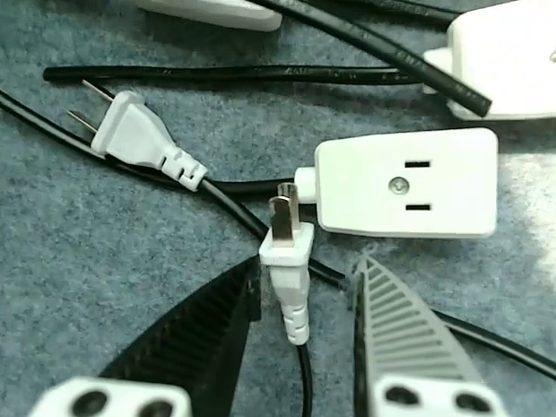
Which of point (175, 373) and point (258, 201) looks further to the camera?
point (258, 201)

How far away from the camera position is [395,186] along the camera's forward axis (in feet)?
0.388

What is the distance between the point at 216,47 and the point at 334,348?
117 millimetres

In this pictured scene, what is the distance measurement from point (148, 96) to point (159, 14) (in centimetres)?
2.8

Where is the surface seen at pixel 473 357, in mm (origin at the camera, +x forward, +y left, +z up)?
(141, -68, -52)

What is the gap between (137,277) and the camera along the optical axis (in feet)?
0.531

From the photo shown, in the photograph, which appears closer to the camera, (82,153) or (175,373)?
(175,373)

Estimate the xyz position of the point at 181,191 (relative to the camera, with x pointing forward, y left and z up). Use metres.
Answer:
(0.153, 0.036, 0.006)

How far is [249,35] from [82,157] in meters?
0.079

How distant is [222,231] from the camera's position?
152 mm

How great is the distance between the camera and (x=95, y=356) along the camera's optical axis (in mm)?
171

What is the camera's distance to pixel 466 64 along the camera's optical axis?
0.360 ft

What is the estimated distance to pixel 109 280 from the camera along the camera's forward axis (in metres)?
0.164

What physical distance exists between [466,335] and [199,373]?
0.096m

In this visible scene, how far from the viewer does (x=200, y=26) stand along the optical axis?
0.466 feet

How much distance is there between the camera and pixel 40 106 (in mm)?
158

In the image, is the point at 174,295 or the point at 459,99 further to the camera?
the point at 174,295
